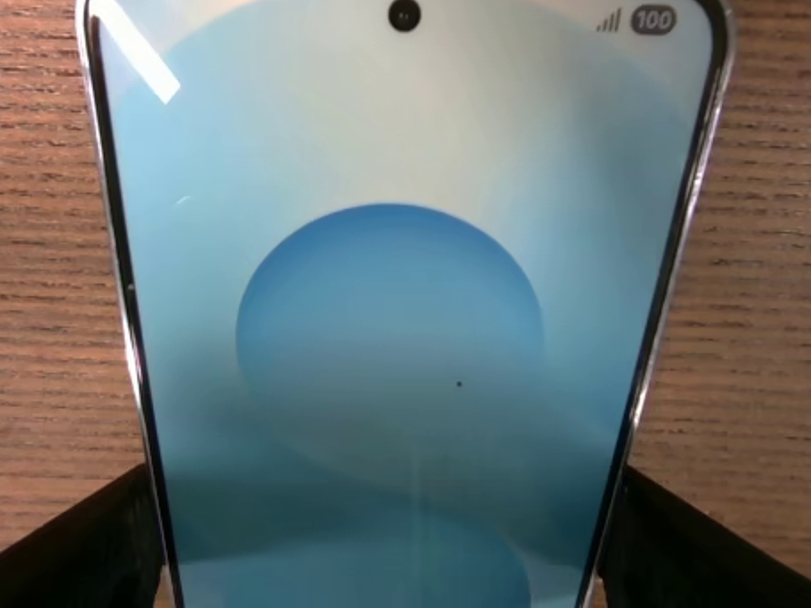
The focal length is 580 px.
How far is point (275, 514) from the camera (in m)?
0.087
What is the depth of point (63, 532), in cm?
6.8
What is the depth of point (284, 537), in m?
0.089
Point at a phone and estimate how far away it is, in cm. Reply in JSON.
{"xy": [403, 138], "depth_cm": 6.7}
